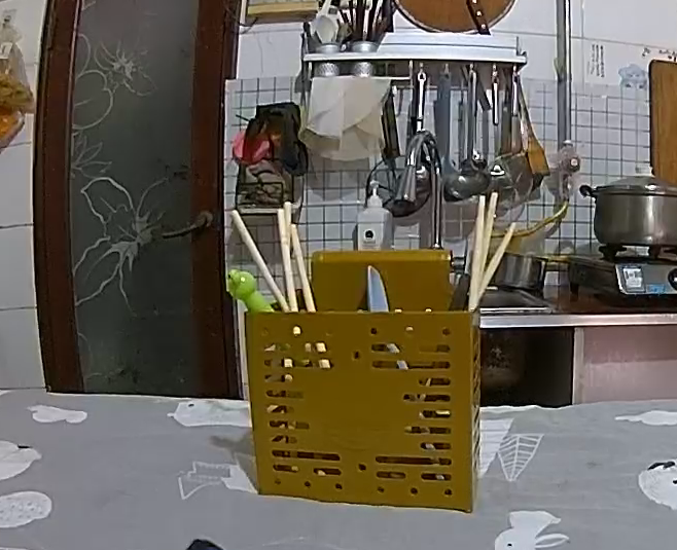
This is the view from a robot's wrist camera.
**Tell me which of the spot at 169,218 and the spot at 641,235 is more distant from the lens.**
the spot at 169,218

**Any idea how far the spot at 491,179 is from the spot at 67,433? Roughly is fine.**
4ft

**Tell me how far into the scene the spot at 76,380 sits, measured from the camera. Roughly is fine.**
6ft

